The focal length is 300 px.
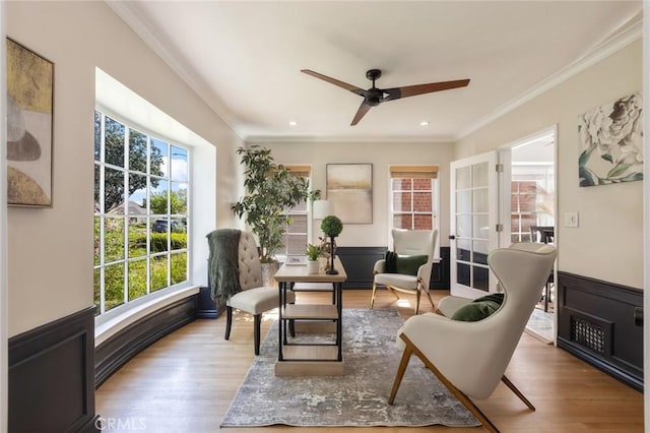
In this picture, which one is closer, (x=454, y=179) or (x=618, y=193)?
(x=618, y=193)

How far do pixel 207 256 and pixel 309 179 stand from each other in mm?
2049

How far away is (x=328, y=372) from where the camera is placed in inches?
85.1

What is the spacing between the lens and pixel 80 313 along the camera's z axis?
1550 mm

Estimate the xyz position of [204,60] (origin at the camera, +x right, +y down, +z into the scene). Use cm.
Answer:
(-98, -128, 243)

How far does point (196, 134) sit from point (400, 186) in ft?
10.4

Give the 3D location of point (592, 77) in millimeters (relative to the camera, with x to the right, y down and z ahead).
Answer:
(2143, -1110, 2373)

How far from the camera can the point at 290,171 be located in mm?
4789

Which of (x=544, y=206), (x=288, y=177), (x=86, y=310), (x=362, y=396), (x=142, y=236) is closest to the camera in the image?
(x=86, y=310)

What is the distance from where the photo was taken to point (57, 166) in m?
1.41

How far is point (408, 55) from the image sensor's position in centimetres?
234

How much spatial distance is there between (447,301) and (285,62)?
2.28 metres

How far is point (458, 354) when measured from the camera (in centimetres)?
160

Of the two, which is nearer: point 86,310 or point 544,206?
point 86,310

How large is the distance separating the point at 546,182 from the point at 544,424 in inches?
202

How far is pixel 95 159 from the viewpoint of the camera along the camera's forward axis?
2232mm

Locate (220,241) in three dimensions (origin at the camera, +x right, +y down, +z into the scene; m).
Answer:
(-1.04, 0.25, 2.95)

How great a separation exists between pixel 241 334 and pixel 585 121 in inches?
141

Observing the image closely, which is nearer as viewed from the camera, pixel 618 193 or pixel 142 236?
pixel 618 193

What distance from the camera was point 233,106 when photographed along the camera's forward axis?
11.3 feet

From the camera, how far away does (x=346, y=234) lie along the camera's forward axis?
484cm

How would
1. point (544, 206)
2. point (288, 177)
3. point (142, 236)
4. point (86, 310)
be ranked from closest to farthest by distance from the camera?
point (86, 310), point (142, 236), point (288, 177), point (544, 206)

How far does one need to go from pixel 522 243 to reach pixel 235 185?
360 cm
